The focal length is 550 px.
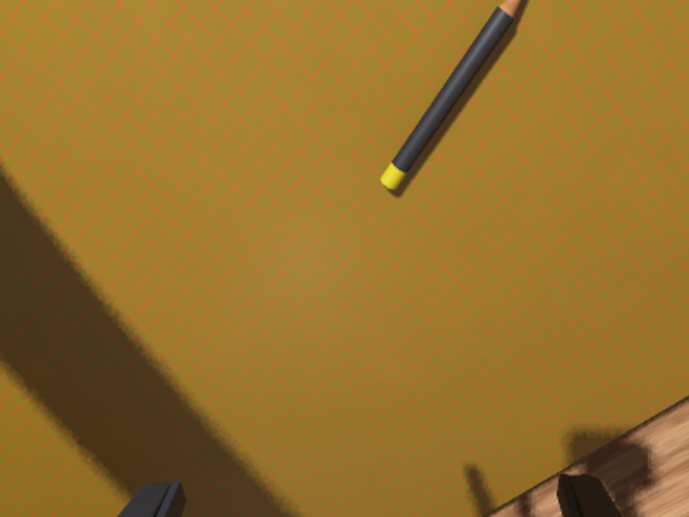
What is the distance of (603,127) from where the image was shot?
0.29 metres

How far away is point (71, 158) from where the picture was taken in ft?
1.13

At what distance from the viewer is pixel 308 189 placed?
1.094 ft

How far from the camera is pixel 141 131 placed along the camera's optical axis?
33.0cm

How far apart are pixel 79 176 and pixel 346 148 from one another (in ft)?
0.52

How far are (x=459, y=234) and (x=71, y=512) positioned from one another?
407mm

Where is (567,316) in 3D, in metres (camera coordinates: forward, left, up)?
(0.351, -0.150, -0.039)

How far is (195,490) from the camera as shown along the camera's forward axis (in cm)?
46.3

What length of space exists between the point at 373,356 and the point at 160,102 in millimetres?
207

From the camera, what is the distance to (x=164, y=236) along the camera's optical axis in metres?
0.36

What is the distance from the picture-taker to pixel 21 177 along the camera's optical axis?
0.35 meters

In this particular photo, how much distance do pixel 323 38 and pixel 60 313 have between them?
0.839ft

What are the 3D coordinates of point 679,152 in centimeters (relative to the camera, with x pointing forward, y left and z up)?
(29.5, -19.3, 6.2)

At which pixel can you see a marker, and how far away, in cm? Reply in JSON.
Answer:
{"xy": [454, 88], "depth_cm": 28.6}

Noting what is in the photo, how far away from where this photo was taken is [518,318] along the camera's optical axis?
356 millimetres
